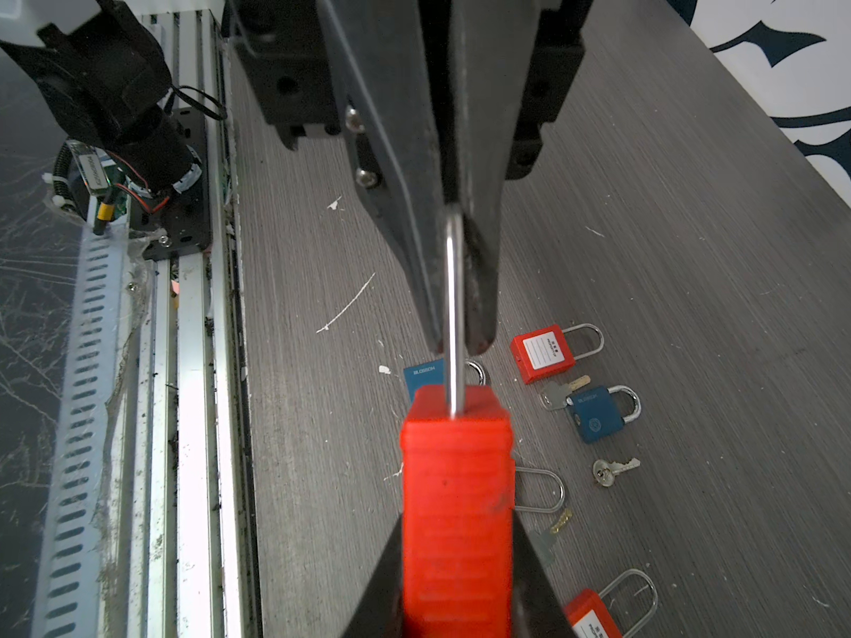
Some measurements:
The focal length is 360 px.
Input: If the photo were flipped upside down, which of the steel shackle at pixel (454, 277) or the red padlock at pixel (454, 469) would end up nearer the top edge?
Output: The red padlock
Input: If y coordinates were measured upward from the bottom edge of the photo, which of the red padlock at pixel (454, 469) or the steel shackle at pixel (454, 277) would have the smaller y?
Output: The red padlock
